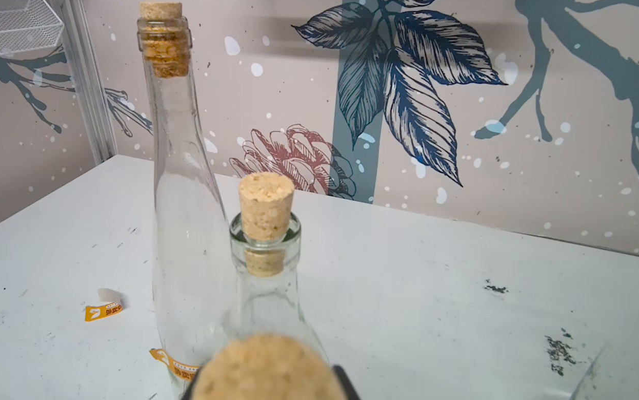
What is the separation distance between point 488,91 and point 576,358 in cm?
34.2

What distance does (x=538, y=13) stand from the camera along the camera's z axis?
19.82 inches

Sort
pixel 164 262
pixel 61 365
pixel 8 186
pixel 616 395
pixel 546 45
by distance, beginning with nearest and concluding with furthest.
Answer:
pixel 164 262, pixel 616 395, pixel 61 365, pixel 546 45, pixel 8 186

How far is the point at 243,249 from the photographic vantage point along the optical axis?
0.132m

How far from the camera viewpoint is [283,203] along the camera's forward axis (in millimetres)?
126

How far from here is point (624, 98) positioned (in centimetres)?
52.8

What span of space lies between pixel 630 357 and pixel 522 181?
0.385 meters

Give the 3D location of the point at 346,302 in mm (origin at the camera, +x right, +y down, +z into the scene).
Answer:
(32, 122, 459)

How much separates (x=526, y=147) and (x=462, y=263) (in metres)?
0.203

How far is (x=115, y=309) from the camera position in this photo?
1.338 feet

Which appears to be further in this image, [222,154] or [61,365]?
[222,154]

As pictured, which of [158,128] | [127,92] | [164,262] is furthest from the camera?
[127,92]

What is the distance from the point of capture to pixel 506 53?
534mm

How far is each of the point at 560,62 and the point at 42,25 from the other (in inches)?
31.81

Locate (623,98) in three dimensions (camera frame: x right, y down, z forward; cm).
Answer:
(40.5, -12.9, 52.8)

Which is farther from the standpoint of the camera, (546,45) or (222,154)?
(222,154)

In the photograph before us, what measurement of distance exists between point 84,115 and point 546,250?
3.020 feet

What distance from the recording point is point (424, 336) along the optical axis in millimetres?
428

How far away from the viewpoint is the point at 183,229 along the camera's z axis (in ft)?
0.711

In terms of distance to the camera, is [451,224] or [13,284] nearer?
[13,284]

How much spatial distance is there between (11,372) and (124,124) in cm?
55.1

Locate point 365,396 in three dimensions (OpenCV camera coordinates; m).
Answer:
(0.043, 0.182, 0.361)

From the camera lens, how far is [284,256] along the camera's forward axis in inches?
5.34
